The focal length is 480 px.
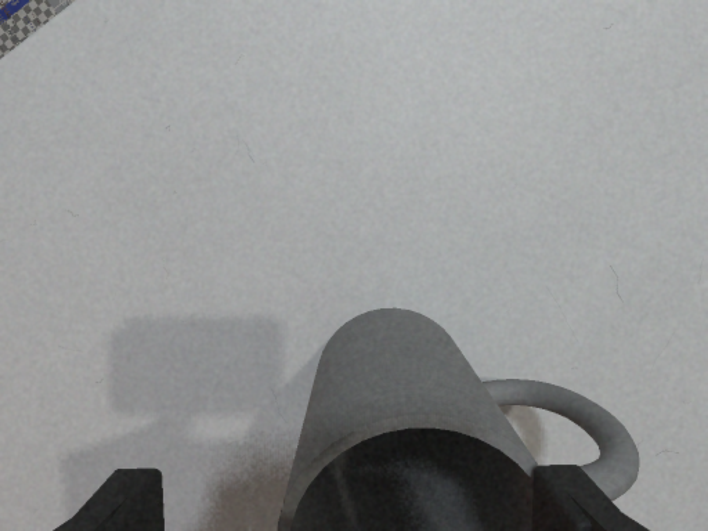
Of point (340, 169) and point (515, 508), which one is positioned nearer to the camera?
point (515, 508)

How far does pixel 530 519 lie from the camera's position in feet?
0.412

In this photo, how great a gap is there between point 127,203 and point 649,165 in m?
0.223

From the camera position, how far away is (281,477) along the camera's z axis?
0.734 feet

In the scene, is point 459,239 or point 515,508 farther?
point 459,239

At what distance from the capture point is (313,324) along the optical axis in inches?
8.43

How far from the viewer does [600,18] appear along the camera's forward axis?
0.644 ft

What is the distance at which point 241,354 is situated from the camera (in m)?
0.216

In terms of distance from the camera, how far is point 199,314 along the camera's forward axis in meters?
0.214

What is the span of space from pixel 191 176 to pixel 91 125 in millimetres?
47

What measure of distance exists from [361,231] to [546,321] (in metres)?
0.091

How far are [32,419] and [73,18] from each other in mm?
177

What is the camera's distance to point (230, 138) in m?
0.204

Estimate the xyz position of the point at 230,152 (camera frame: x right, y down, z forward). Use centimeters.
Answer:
(-5.3, -4.8, 20.5)

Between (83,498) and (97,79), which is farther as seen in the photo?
(83,498)

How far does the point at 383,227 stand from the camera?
20.8 centimetres

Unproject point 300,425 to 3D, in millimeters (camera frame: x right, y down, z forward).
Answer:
(-24, 73, 220)

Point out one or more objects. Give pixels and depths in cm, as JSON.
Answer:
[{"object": "mug", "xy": [426, 465], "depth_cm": 19.8}]
